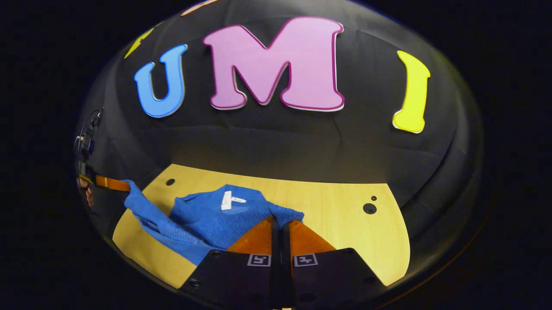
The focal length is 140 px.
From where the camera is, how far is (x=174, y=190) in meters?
0.48

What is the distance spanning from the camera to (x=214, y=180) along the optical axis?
0.55m

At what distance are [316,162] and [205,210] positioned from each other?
42.2 cm

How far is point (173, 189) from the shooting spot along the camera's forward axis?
487mm

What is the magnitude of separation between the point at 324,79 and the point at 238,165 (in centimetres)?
44.8

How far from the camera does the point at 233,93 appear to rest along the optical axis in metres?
0.32

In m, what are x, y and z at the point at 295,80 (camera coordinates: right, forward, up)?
(0.043, 0.271, 0.206)

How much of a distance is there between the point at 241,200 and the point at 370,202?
456 millimetres

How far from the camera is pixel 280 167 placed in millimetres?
497

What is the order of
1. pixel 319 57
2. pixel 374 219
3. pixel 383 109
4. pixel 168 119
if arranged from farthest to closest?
pixel 168 119 > pixel 374 219 > pixel 383 109 > pixel 319 57

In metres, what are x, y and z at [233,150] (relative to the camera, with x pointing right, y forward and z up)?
(-0.153, 0.473, 0.032)

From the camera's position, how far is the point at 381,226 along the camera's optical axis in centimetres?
28.5

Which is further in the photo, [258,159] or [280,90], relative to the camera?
[258,159]

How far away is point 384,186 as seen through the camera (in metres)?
0.44

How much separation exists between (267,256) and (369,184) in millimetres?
565

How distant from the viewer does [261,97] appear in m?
0.32

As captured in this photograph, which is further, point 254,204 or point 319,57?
point 254,204

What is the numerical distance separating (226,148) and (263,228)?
0.42 meters

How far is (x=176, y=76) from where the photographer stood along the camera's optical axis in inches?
11.07

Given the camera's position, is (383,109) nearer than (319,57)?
No

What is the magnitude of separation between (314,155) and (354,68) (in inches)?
12.49

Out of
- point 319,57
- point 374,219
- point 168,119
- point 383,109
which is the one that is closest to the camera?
point 319,57

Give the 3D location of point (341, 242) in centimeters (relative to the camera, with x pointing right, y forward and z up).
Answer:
(17.5, 27.5, -25.6)
